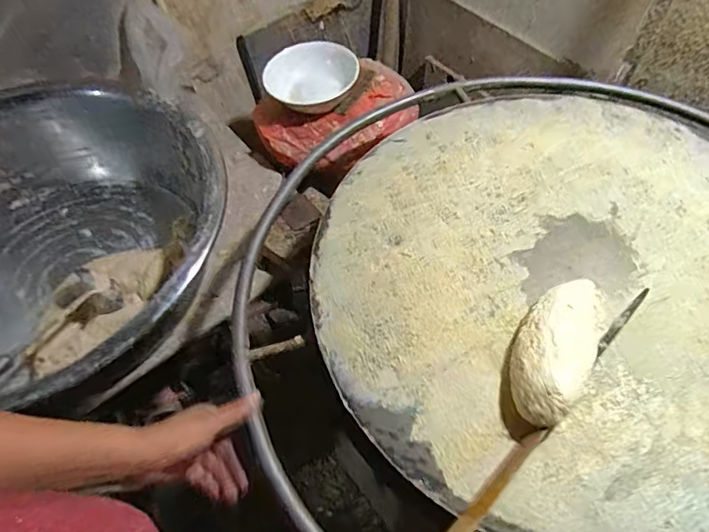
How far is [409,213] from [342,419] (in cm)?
85.2

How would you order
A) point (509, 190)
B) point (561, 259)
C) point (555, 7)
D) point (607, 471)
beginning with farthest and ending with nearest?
point (555, 7), point (509, 190), point (561, 259), point (607, 471)

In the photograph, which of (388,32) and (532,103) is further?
(388,32)

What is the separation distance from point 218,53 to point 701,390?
113.1 centimetres

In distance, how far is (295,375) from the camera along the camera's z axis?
138.2 centimetres

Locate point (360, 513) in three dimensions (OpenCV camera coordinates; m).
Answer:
(0.018, 0.632, 1.246)

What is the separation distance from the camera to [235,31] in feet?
3.666

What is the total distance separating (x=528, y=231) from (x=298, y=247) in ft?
1.275

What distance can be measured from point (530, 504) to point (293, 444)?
0.983 metres

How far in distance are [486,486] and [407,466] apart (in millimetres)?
75

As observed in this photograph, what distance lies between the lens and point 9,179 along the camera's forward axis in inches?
37.45

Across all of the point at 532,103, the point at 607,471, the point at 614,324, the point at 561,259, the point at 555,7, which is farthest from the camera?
the point at 555,7

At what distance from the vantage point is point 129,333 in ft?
2.020

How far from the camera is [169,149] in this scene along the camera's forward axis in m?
0.902

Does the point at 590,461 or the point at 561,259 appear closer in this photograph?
the point at 590,461

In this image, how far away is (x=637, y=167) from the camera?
65.1 cm

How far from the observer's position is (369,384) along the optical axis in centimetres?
51.2

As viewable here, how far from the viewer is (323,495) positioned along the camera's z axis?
1269mm

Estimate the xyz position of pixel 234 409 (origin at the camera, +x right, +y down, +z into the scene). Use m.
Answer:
(-0.122, 0.148, 0.513)

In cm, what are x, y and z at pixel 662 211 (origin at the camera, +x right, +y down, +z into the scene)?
(40.4, -7.2, 61.3)

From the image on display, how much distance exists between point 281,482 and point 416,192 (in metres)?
0.391

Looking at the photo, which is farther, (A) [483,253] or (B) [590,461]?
(A) [483,253]

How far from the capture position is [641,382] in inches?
19.21
